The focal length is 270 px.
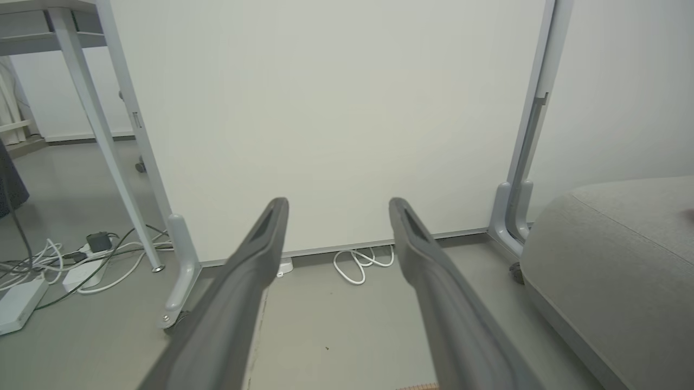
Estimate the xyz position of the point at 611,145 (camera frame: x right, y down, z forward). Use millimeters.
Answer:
(836, -131, 809)

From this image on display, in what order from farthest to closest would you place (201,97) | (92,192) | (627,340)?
(92,192) > (201,97) > (627,340)

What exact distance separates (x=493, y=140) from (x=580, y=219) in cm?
31.8

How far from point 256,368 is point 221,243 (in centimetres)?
34.1

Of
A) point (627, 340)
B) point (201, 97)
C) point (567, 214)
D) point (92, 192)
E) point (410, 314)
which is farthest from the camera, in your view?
point (92, 192)

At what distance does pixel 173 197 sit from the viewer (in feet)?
2.223

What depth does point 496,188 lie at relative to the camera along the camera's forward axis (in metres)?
0.815

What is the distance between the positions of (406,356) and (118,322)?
74.3 centimetres

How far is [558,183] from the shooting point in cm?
84.6

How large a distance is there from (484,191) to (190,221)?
2.822 ft

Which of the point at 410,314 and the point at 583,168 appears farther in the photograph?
the point at 583,168

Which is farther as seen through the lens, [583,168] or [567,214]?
[583,168]

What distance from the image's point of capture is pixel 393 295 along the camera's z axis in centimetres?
73.5

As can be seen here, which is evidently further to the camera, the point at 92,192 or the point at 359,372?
the point at 92,192

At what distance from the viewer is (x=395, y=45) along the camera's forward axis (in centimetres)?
60.4

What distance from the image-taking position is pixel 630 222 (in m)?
0.425

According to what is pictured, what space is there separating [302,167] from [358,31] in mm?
343

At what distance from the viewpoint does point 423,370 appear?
549mm

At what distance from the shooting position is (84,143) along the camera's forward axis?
2.370 meters

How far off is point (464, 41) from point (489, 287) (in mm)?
660

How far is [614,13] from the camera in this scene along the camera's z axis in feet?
2.083

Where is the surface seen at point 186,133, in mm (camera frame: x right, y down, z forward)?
(-378, -125, 617)

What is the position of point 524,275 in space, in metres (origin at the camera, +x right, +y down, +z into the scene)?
(0.425, 0.214, 0.627)
